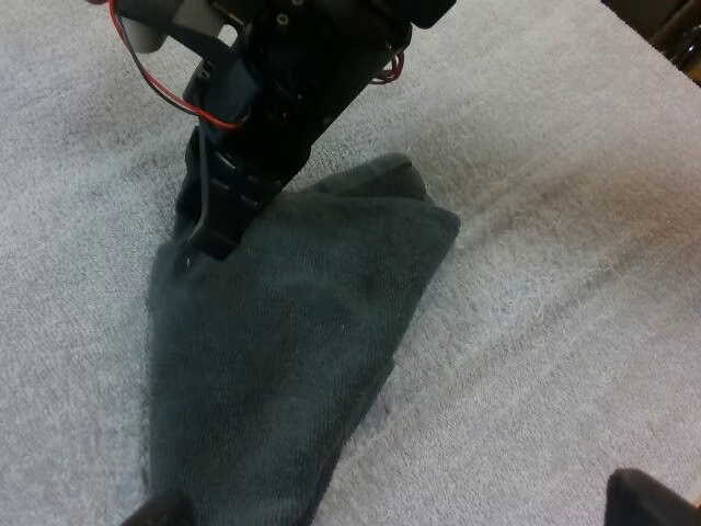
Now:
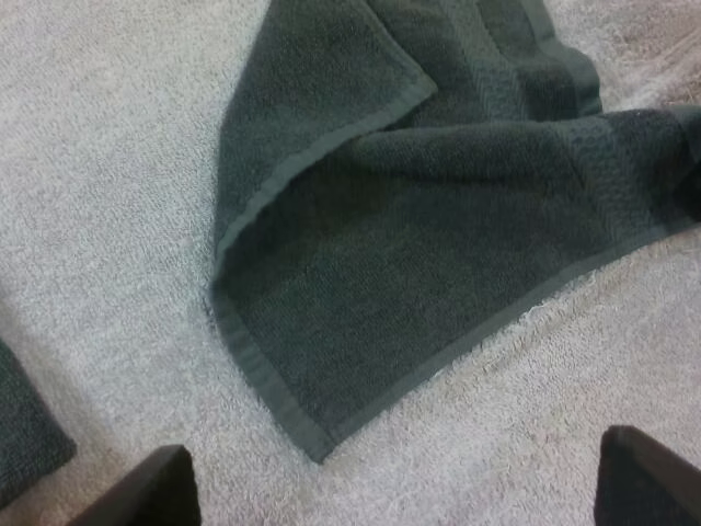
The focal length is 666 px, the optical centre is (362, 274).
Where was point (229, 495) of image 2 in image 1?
out of view
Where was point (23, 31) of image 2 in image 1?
out of view
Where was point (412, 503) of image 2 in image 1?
out of view
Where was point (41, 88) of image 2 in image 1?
out of view
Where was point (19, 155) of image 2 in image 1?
out of view
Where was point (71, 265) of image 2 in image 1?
out of view
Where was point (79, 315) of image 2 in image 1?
out of view
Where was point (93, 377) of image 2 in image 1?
out of view
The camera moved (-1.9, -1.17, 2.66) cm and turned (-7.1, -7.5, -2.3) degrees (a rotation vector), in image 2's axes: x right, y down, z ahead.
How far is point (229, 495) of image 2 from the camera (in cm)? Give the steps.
In image 1: out of view, so can't triangulate
Depth by eye ≈ 27.8 cm
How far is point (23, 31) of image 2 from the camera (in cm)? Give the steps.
In image 1: out of view, so can't triangulate
Depth by eye ≈ 31.3 cm
